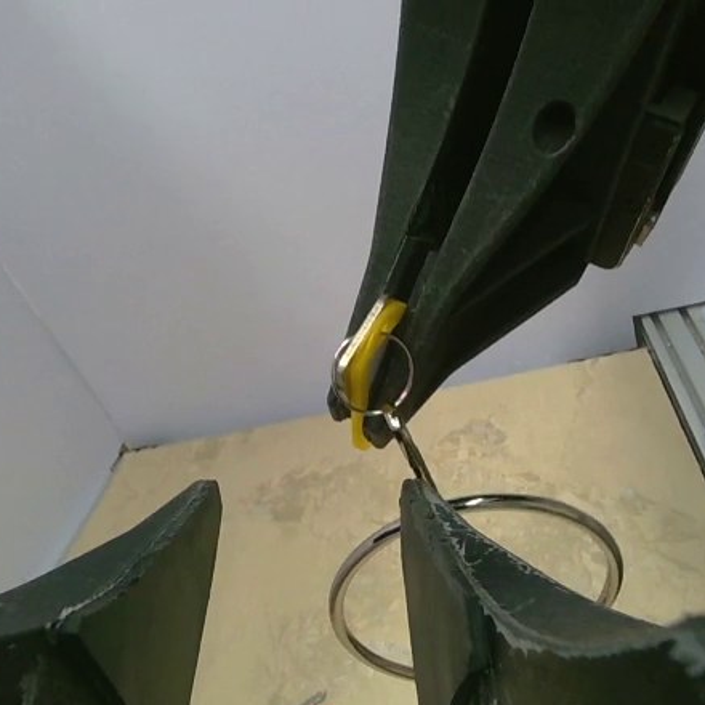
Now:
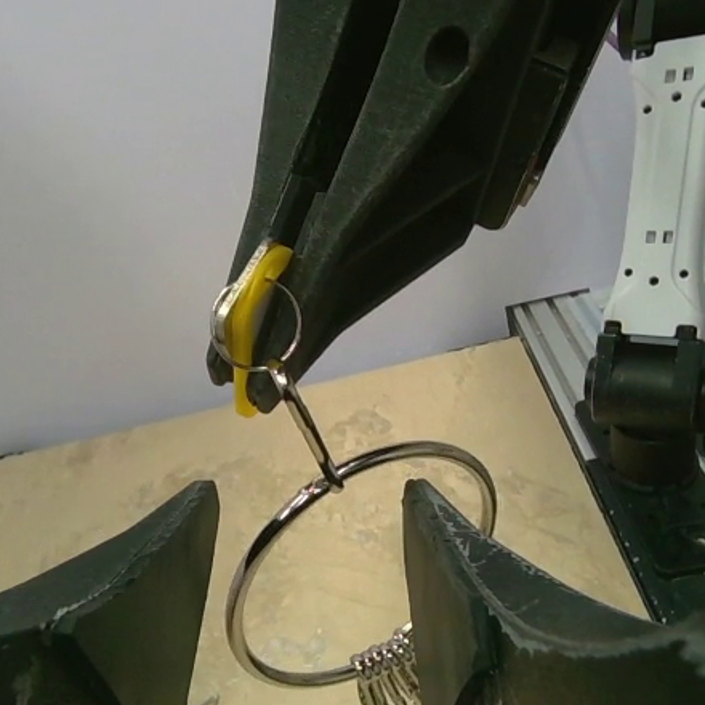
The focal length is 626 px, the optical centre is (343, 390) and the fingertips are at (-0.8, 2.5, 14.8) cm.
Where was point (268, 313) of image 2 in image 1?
[383, 362]
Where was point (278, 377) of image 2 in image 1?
[391, 421]
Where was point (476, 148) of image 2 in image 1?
[589, 194]
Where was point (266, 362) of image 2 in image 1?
[381, 407]
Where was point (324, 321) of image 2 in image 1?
[437, 362]
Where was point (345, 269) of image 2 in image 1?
[457, 318]
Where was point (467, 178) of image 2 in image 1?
[578, 226]
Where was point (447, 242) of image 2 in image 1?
[561, 283]
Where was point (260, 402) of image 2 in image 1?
[374, 439]
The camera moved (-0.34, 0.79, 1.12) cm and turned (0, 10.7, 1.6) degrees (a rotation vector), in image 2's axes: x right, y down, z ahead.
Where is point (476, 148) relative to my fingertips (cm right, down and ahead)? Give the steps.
In image 1: (589, 194)
Lens distortion: small
With the camera's turn undone = (589, 194) rotated by (0, -10.7, -1.6) degrees = (457, 199)
Shift in y = 199 - 148 = 51 px
Pixels from centre = 199 - 390 = -191 px
Depth = (focal length * move down - pixels from centre * move ahead) / shift = (626 * 0.79 - (-191) * 1.12) / 51 = (494.54 - (-213.92)) / 51 = 708.46 / 51 = 13.9 cm
Right of the camera = (x - centre x) * depth / focal length = (476 - 343) * 13.9 / 626 = 3.0 cm
Down from the camera = (y - centre y) * depth / focal length = (148 - 390) * 13.9 / 626 = -5.4 cm
Offset = (right, down, depth) - fingertips = (3.0, -5.4, 13.9) - (-0.8, 2.5, 14.8) = (3.8, -7.9, -0.9) cm
Between the fingers? no
